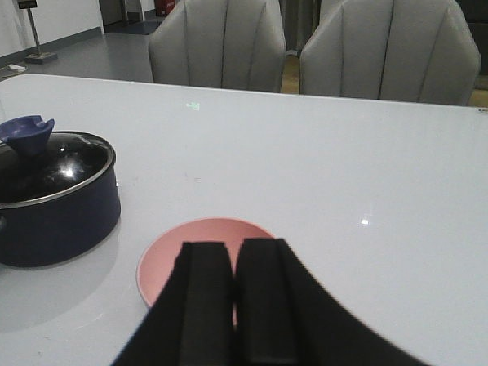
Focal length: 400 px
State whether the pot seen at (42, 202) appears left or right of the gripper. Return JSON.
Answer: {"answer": "left"}
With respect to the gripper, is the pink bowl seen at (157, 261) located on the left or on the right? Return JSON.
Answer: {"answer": "left"}
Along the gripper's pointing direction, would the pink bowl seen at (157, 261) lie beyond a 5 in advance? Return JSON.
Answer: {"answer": true}
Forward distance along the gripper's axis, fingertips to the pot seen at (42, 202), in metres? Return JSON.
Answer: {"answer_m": 0.259}
